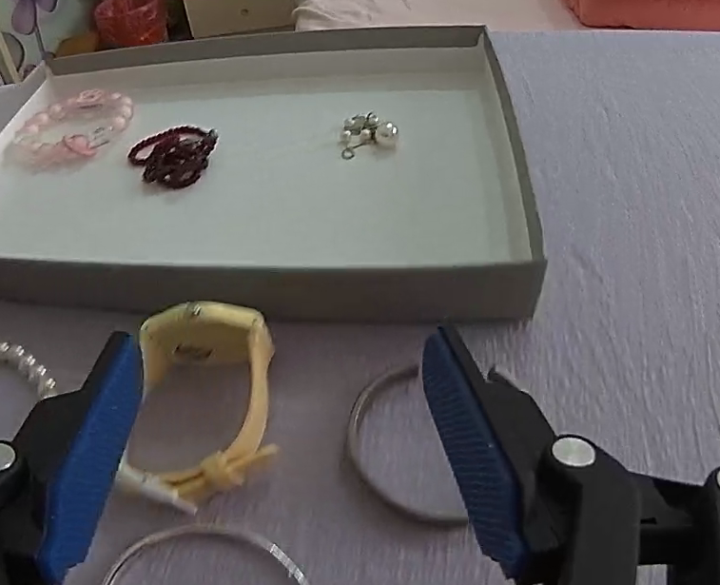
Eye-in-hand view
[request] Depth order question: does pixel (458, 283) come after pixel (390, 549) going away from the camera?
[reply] Yes.
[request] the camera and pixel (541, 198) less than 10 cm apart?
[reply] No.
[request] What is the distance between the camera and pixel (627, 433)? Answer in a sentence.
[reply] It's 19.8 cm away.
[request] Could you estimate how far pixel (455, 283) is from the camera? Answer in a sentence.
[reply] The camera is 21.6 cm from pixel (455, 283).
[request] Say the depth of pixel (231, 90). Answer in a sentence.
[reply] I'd estimate 36.6 cm.
